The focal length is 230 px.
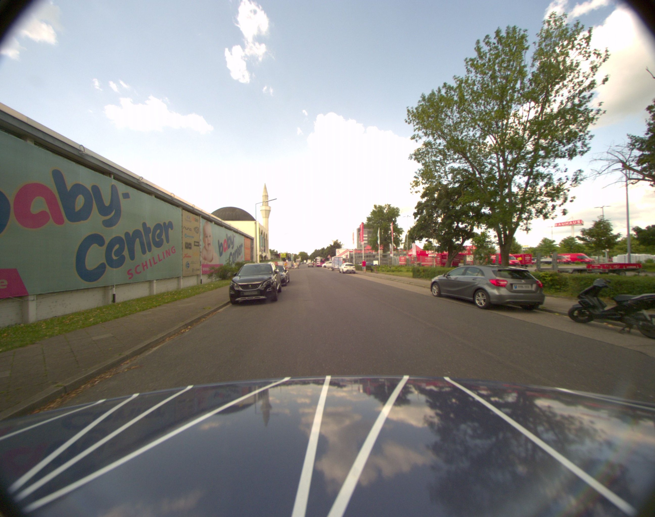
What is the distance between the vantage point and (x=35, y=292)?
29.8ft

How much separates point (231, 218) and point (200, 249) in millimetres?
38257

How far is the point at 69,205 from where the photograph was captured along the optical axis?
410 inches

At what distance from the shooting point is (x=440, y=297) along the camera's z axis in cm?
981

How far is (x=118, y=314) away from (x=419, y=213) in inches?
1129

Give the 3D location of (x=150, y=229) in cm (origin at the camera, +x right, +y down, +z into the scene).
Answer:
(-1244, -220, 1609)

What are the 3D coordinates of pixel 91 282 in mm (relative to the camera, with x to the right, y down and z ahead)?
(-11817, 1042, 11466)

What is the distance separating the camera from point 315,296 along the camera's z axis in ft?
36.4

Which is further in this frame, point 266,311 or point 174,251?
point 174,251

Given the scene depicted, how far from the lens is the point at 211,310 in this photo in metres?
8.16

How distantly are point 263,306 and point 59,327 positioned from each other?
5.62 m

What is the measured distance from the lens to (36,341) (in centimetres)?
518

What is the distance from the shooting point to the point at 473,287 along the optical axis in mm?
7664

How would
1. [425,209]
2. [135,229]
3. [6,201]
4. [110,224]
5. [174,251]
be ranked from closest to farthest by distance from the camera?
[6,201], [110,224], [135,229], [174,251], [425,209]

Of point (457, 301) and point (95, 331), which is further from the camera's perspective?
point (457, 301)

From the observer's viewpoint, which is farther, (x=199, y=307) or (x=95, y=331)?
(x=199, y=307)

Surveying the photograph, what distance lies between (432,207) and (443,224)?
2.38 m

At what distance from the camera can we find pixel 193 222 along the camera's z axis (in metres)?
22.4

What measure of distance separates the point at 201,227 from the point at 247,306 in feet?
61.5

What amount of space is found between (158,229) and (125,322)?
12.9 m

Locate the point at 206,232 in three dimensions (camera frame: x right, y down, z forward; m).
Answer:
(-13.50, -3.12, 25.28)

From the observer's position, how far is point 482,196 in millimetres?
18749

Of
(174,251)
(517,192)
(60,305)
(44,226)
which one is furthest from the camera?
(517,192)
